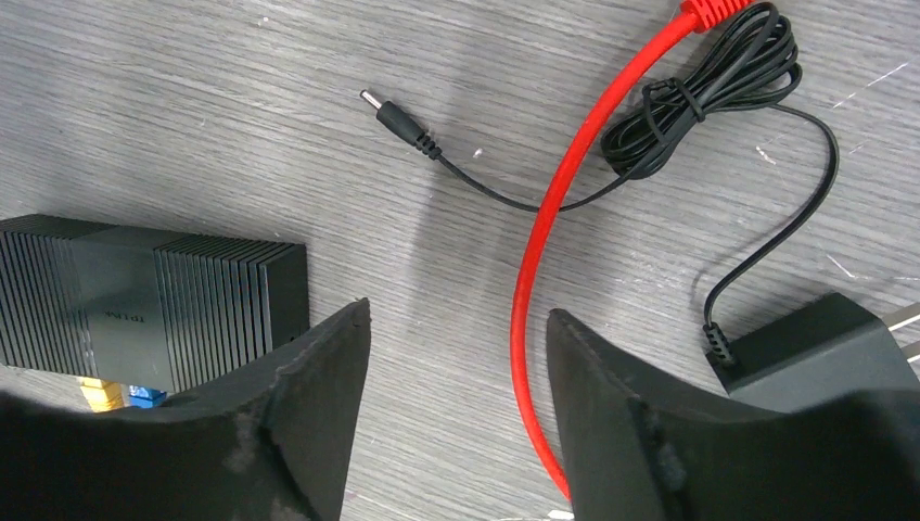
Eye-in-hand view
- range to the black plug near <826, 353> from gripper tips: 4.6 inches
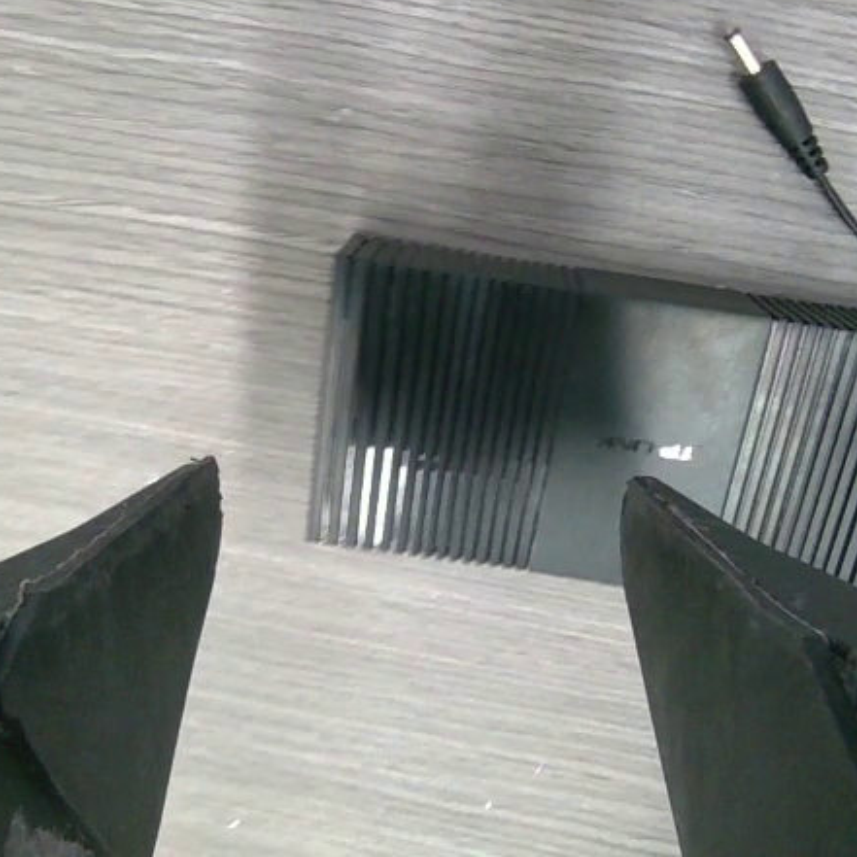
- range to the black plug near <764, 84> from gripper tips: 4.4 inches
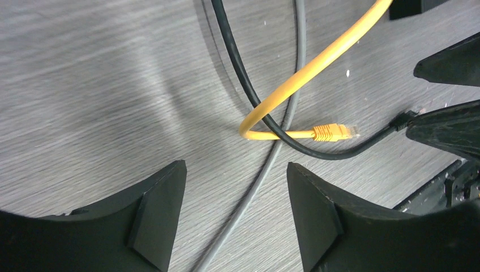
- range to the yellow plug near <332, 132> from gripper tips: 3.9 inches
